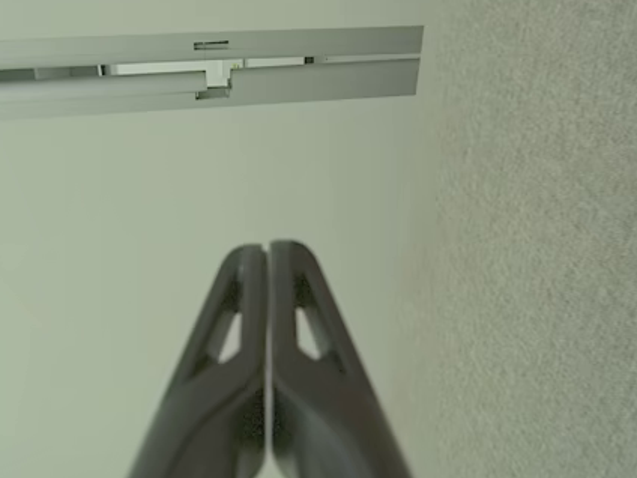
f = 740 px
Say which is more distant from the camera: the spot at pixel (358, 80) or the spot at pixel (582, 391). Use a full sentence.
Of the spot at pixel (358, 80) and the spot at pixel (582, 391), the one sitting further away is the spot at pixel (358, 80).
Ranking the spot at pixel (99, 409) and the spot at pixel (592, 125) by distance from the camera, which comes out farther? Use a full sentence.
Checking the spot at pixel (99, 409) against the spot at pixel (592, 125), the farther from the camera turns out to be the spot at pixel (99, 409).
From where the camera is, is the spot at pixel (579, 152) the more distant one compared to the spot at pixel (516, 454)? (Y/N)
N.
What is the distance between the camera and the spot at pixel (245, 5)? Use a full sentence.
Seen from the camera, the spot at pixel (245, 5) lies at a depth of 28.6 inches.
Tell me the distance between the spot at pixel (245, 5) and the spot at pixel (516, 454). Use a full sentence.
The spot at pixel (245, 5) and the spot at pixel (516, 454) sit about 21.3 inches from each other.
